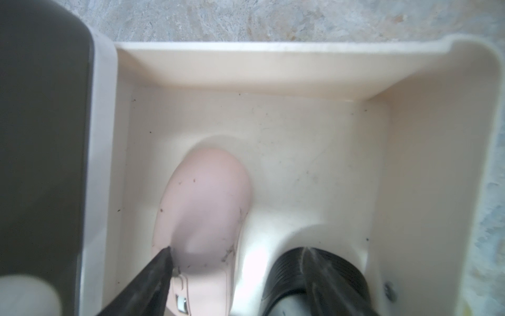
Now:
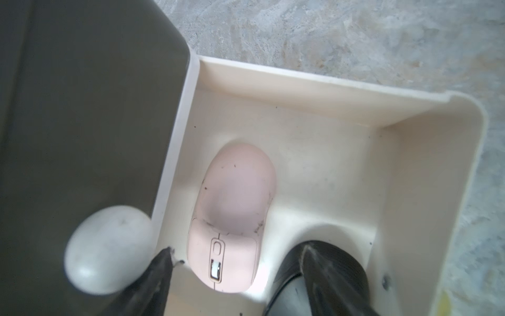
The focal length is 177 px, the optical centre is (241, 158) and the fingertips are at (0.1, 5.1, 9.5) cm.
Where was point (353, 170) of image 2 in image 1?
[339, 156]
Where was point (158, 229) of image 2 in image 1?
[99, 273]
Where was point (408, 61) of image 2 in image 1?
[390, 16]
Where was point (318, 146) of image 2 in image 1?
[297, 133]
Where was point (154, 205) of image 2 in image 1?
[83, 250]
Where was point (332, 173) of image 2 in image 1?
[314, 163]
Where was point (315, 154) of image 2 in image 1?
[292, 144]
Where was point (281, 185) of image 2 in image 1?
[257, 187]
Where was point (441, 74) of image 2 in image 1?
[429, 26]
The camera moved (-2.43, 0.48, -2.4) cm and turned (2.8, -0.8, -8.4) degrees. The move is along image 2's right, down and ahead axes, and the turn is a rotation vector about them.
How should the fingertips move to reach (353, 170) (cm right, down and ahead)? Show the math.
In image 1: (339, 156)
Lens distortion: small
With the camera's turn undone = (339, 156) rotated by (-2.8, 0.8, 8.4) degrees = (341, 179)
Shift in x = 341 − 353 = -12 px
Pixels from centre = 341 − 241 = 100 px
Depth = (focal length × move right − pixels from centre × move ahead) ÷ shift = (177 × (-2.43) − 100 × (-2.4)) ÷ (-12) = (-430.11 − (-240)) ÷ (-12) = -190.11 ÷ (-12) = 15.8 cm
Right of the camera = (x − centre x) × depth ÷ focal length = (353 − 241) × 15.8 ÷ 177 = 10.0 cm
Down from the camera = (y − centre y) × depth ÷ focal length = (170 − 158) × 15.8 ÷ 177 = 1.1 cm
From the fingertips = (right, down, depth) − fingertips = (10.0, 1.1, 15.8) − (0.1, 5.1, 9.5) = (9.9, -4.0, 6.3) cm
Between the fingers? no
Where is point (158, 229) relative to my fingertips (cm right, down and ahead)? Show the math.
In image 1: (99, 273)
Lens distortion: small
With the camera's turn undone = (99, 273) rotated by (-2.8, 0.8, 8.4) degrees = (83, 262)
Shift in x = 83 − 158 = -75 px
Pixels from centre = 83 − 241 = -158 px
Depth = (focal length × move right − pixels from centre × move ahead) ÷ shift = (177 × (-2.43) − (-158) × (-2.4)) ÷ (-75) = (-430.11 − 379.2) ÷ (-75) = -809.31 ÷ (-75) = 10.8 cm
Right of the camera ≈ -5.1 cm
Down from the camera ≈ 4.0 cm
From the fingertips = (right, down, depth) − fingertips = (-5.1, 4.0, 10.8) − (0.1, 5.1, 9.5) = (-5.2, -1.1, 1.3) cm
Between the fingers? no
